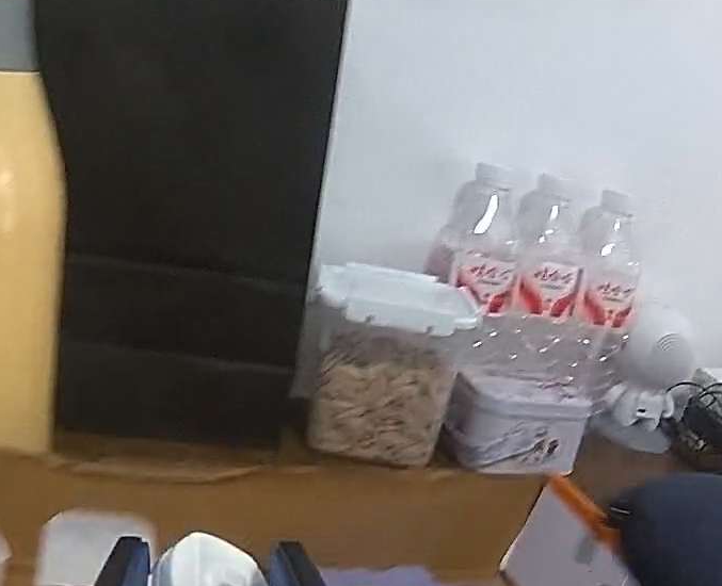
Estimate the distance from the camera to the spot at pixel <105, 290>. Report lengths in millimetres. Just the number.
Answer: 535
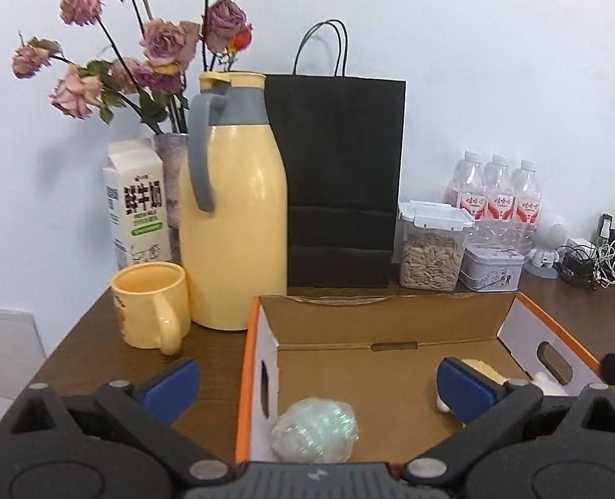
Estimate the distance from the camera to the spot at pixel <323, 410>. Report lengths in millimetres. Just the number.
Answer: 258
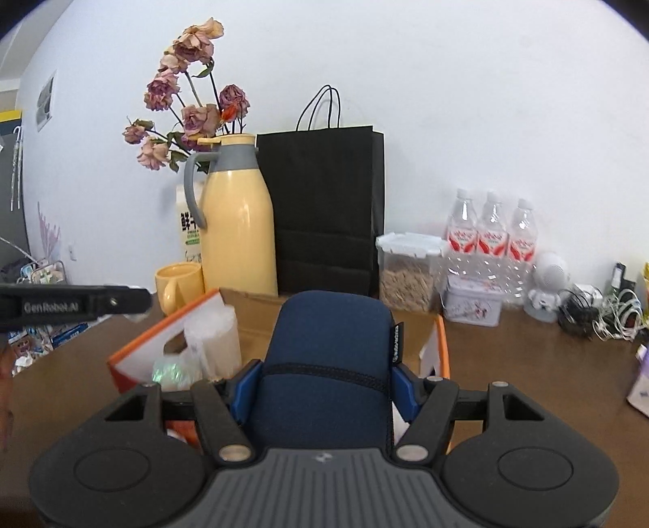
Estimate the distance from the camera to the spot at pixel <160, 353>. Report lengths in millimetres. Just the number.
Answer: 325
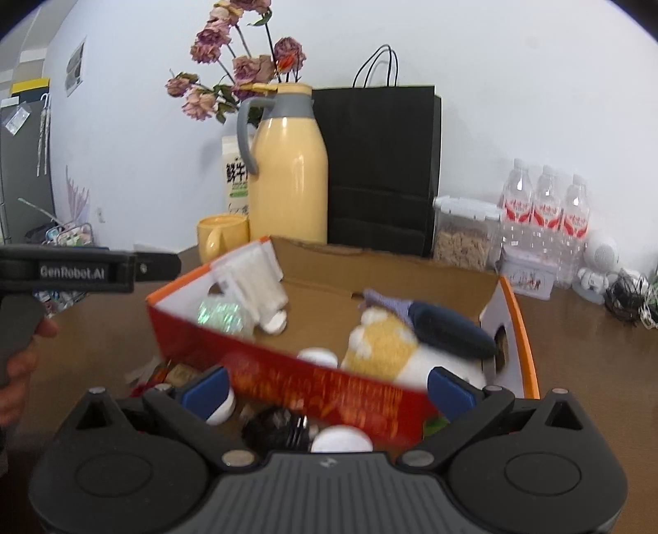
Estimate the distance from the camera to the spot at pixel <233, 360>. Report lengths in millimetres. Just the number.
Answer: 225
